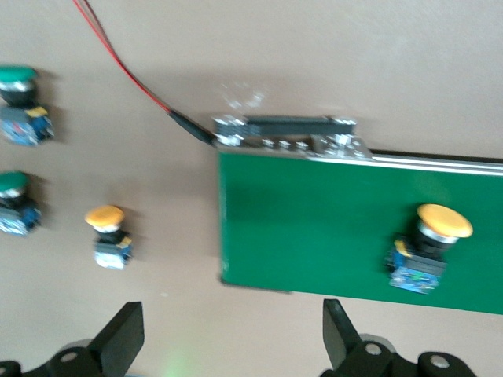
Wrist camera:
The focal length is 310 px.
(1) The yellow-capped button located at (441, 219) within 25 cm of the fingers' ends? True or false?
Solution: True
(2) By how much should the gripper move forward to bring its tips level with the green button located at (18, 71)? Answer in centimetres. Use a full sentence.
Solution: The fingertips would draw even with the green button located at (18, 71) after a forward move of 15.6 cm.
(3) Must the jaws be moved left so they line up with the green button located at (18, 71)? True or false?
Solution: True
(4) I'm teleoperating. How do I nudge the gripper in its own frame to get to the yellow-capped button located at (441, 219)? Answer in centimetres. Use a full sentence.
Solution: The TCP reaches the yellow-capped button located at (441, 219) after a tool-frame translation of 16.5 cm to the right, 3.2 cm up and 8.9 cm forward.
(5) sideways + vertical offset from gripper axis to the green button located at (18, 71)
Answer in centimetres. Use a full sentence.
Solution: In the gripper's frame, pointing the fingers straight at the green button located at (18, 71) calls for a shift of 22.8 cm to the left and 17.1 cm up.
